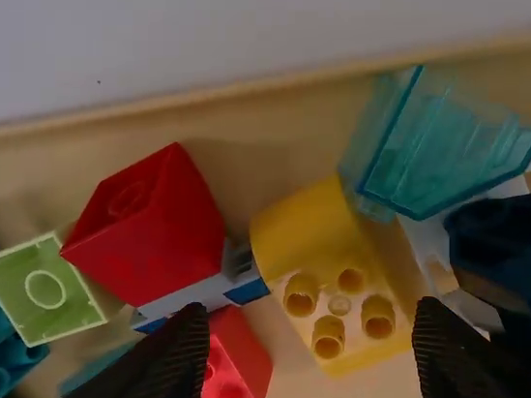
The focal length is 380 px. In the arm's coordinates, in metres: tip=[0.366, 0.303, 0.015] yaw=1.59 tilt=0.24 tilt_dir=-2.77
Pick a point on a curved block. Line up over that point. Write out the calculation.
Curved block: at (302, 229)
Spot straight below the gripper: (316, 293)
Gap right in the image ≈ -0.005 m
Gap up in the image ≈ 0.017 m
Image right, in the arm's axes = (cos(yaw), sin(yaw)) = (cos(1.59), sin(1.59)) = (-0.019, 1.000)
Image up, in the arm's axes = (-sin(yaw), cos(yaw)) = (-1.000, -0.019)
Move = gap right · image right + gap up · image up = -0.005 · (-0.019, 1.000) + 0.017 · (-1.000, -0.019) = (-0.017, -0.005) m
Target = tip + move = (0.366, 0.303) + (-0.017, -0.005) = (0.349, 0.298) m
Distance to move = √((-0.017)² + (-0.005)²) = 0.018 m
Lined up before the move (within 0.02 m)? 0.018 < 0.02, so yes
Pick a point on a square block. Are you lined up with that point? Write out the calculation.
Square block: at (45, 288)
Spot straight below the gripper: (316, 293)
Gap right in the image ≈ -0.086 m
Gap up in the image ≈ -0.003 m
Image right, in the arm's axes = (cos(yaw), sin(yaw)) = (cos(1.59), sin(1.59)) = (-0.019, 1.000)
Image up, in the arm's axes = (-sin(yaw), cos(yaw)) = (-1.000, -0.019)
Move = gap right · image right + gap up · image up = -0.086 · (-0.019, 1.000) + (-0.003) · (-1.000, -0.019) = (0.005, -0.086) m
Target = tip + move = (0.366, 0.303) + (0.005, -0.086) = (0.371, 0.217) m
Distance to move = √(0.005² + (-0.086)²) = 0.086 m
Lined up (within 0.02 m)? 0.086 ≥ 0.02, so no
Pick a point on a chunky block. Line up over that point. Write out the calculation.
Chunky block: at (152, 233)
Spot straight below the gripper: (316, 293)
Gap right in the image ≈ -0.044 m
Gap up in the image ≈ 0.020 m
Image right, in the arm's axes = (cos(yaw), sin(yaw)) = (cos(1.59), sin(1.59)) = (-0.019, 1.000)
Image up, in the arm's axes = (-sin(yaw), cos(yaw)) = (-1.000, -0.019)
Move = gap right · image right + gap up · image up = -0.044 · (-0.019, 1.000) + 0.020 · (-1.000, -0.019) = (-0.019, -0.044) m
Target = tip + move = (0.366, 0.303) + (-0.019, -0.044) = (0.347, 0.259) m
Distance to move = √((-0.019)² + (-0.044)²) = 0.048 m
Lined up before the move (within 0.02 m)? 0.048 ≥ 0.02, so no
